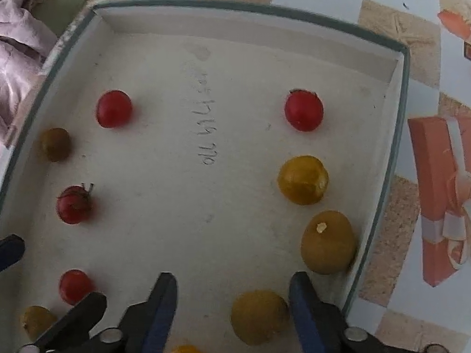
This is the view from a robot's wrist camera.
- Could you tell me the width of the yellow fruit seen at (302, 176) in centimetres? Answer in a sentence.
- In reality, the yellow fruit seen at (302, 176) is 2.3 centimetres wide.
